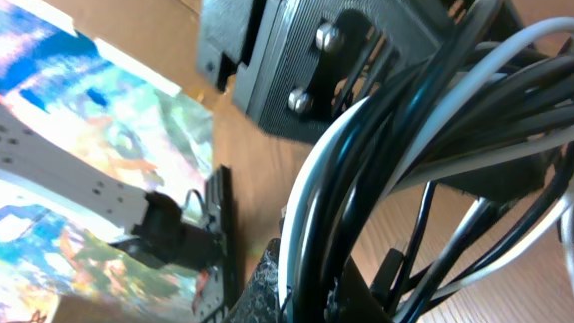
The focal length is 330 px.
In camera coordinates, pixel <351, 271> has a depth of 8 centimetres.
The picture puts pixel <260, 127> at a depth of 10 centimetres.
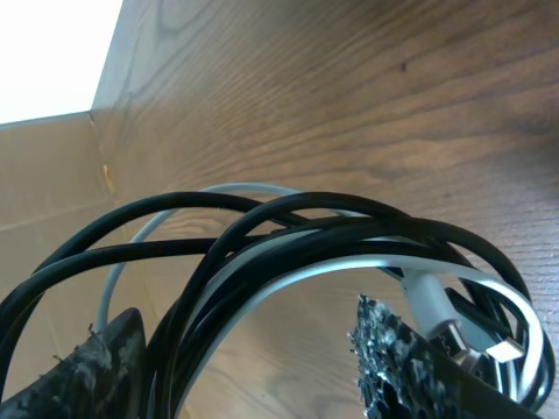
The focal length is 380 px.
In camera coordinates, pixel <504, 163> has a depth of 19 centimetres.
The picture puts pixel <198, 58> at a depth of 39 centimetres.
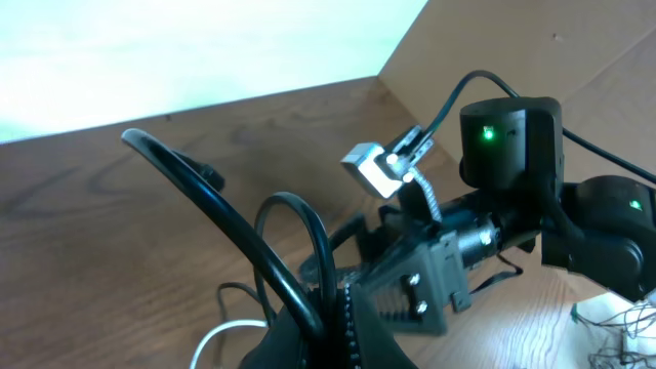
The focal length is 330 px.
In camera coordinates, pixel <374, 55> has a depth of 91 centimetres.
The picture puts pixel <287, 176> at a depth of 63 centimetres.
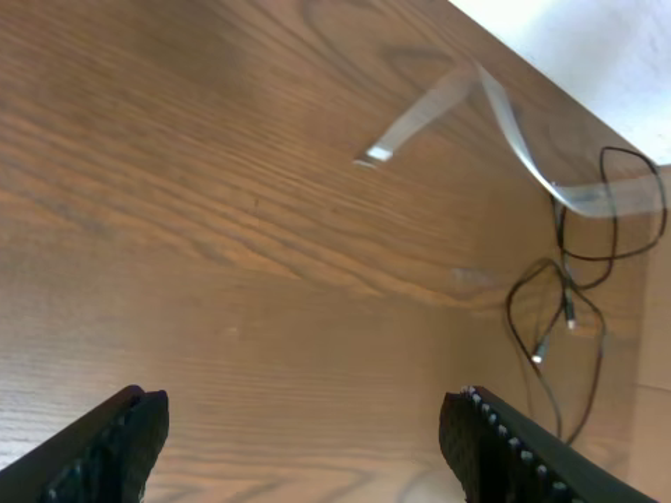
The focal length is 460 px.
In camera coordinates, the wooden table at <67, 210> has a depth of 30 centimetres.
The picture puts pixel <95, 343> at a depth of 31 centimetres.
